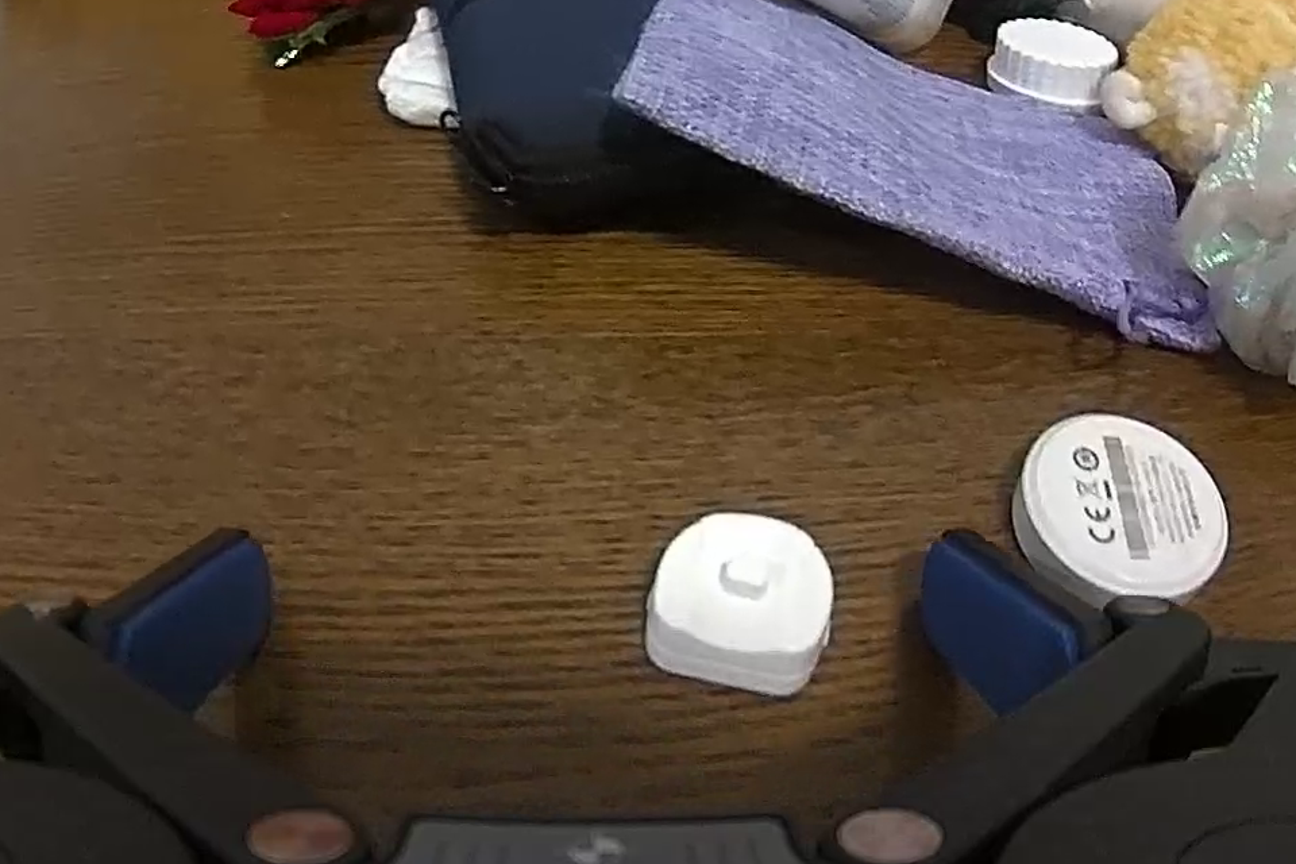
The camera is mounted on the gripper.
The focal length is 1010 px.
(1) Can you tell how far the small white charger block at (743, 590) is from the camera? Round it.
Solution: It's about 14 centimeters away.
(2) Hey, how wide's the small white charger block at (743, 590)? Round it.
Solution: Maybe 3 centimeters.
